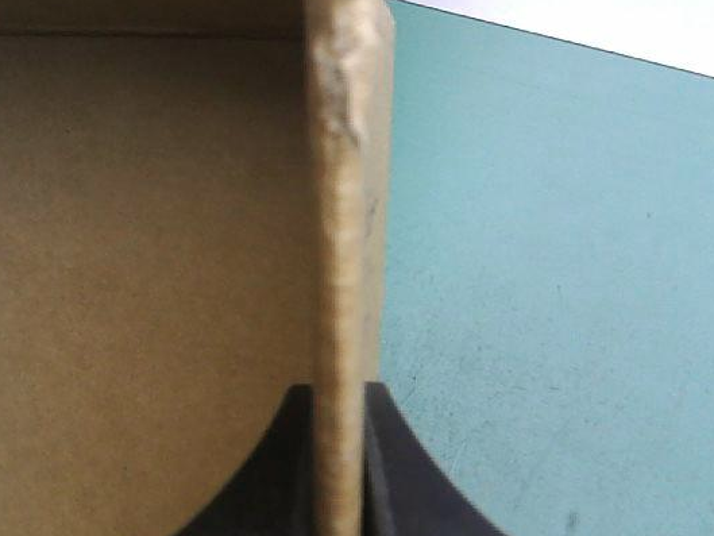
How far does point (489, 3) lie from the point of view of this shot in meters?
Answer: 0.552 m
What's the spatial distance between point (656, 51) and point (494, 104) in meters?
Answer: 0.135 m
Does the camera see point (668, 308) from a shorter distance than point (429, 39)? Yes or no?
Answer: Yes
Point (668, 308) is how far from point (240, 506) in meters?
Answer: 0.433 m
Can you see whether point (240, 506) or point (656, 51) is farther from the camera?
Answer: Point (656, 51)
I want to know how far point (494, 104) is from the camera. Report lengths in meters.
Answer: 0.522 m
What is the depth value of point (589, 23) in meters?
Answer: 0.541 m
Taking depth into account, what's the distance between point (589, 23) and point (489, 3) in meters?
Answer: 0.080 m
